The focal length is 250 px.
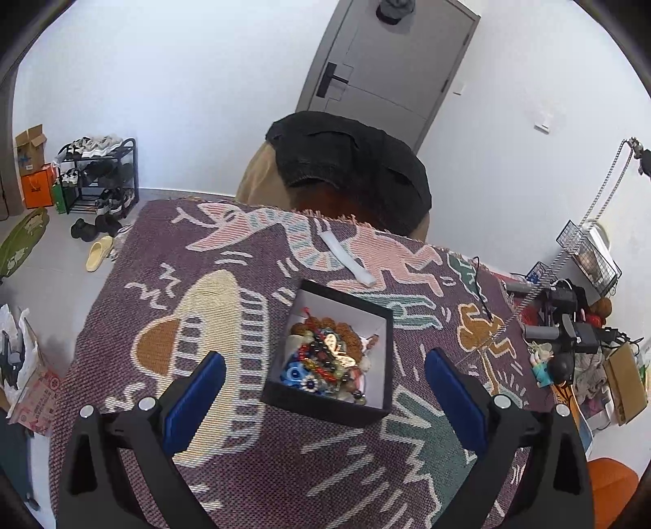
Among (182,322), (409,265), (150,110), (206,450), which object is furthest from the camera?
(150,110)

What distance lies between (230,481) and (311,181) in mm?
530

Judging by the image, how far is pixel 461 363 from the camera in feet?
1.045

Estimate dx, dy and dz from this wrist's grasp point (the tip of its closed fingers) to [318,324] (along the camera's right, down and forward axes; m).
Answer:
(-0.008, 0.014, 0.137)

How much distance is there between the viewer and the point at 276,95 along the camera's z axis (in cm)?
116.0

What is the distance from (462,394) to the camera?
75 mm

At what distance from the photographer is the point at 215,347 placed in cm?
22.7

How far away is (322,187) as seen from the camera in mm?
549

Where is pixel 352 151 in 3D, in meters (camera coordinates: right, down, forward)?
(0.066, -0.309, 0.549)

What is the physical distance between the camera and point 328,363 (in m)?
0.208

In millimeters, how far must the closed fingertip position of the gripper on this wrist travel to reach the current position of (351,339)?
134

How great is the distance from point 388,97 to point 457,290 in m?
1.418

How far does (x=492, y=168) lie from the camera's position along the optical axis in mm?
955

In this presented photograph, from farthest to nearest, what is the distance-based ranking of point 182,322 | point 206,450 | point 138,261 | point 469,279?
1. point 469,279
2. point 138,261
3. point 182,322
4. point 206,450

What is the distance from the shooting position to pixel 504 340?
1.290 feet

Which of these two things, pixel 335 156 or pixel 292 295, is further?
pixel 335 156

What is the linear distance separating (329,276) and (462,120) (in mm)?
1464

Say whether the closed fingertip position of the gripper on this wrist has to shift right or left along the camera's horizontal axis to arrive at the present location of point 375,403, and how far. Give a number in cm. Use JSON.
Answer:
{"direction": "right", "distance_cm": 4.6}

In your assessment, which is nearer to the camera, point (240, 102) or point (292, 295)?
point (292, 295)

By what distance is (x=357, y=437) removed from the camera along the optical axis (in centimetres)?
20.8

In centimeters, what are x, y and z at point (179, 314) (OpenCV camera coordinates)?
(-15.8, 3.8, 23.6)

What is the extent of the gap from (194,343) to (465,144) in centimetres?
153.3

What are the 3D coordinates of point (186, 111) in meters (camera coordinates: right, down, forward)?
(-0.843, -1.017, 1.088)

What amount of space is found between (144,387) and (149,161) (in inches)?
68.50

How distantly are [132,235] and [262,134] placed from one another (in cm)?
136.1

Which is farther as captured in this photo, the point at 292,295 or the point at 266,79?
the point at 266,79

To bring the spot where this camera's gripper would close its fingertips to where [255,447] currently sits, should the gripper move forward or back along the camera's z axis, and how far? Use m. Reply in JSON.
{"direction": "forward", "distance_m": 0.043}
